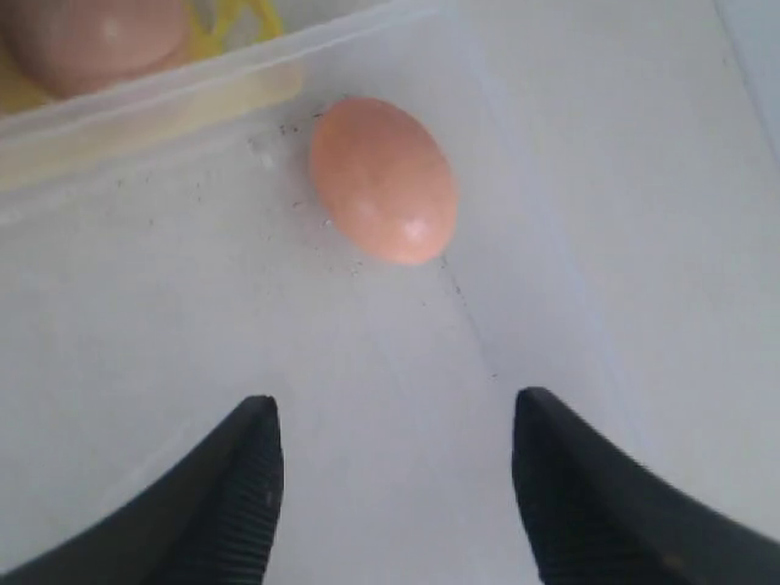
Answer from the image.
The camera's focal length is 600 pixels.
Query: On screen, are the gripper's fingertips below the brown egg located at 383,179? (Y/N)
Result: Y.
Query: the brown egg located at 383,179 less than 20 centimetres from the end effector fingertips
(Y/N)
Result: Y.
